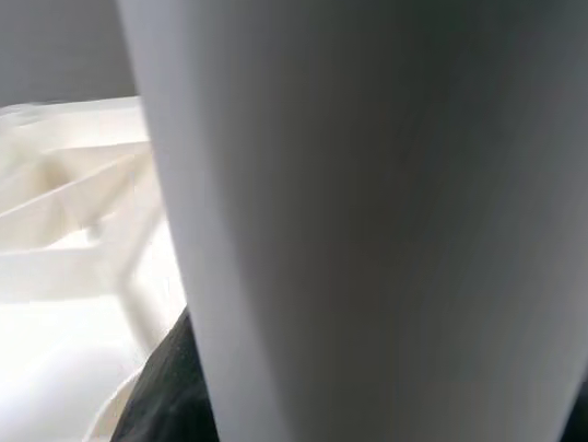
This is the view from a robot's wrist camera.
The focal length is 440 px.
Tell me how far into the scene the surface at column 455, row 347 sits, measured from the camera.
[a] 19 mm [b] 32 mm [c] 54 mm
c
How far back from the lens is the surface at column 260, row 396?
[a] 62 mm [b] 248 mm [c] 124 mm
a
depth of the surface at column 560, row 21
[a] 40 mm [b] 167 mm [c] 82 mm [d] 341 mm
a
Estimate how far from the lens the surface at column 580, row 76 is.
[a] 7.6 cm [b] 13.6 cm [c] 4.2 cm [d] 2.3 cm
c
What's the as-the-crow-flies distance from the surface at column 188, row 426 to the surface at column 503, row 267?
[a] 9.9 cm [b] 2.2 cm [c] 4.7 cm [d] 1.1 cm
c
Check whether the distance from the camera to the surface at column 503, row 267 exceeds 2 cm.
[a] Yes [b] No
a
